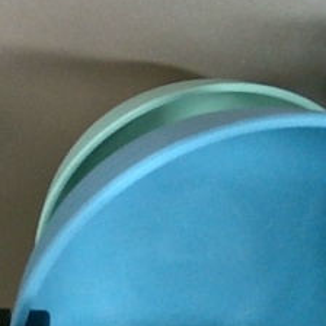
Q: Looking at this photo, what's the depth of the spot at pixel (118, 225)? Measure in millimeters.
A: Approximately 189 mm
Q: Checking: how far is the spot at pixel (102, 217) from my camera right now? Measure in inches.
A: Approximately 7.3 in
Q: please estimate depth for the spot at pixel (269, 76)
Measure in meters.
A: Approximately 0.260 m
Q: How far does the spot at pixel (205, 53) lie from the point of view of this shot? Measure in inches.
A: Approximately 9.8 in
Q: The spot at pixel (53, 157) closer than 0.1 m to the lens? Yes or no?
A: No
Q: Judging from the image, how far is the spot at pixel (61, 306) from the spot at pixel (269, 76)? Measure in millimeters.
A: Approximately 139 mm
